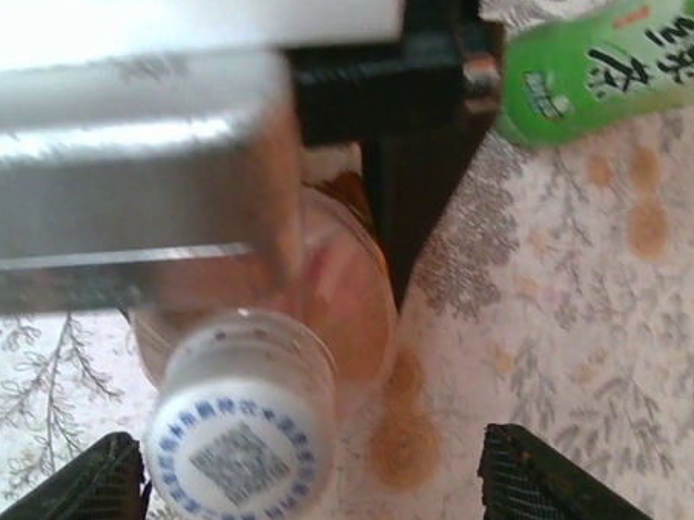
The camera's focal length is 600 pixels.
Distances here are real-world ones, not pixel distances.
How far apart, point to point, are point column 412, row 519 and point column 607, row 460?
14.3cm

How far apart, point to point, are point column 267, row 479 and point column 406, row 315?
24.4cm

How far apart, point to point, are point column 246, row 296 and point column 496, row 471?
5.1cm

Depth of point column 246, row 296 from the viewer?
6.3cm

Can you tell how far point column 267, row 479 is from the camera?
8.8cm

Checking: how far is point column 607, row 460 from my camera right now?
39.0cm

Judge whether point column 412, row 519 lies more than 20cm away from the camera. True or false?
true

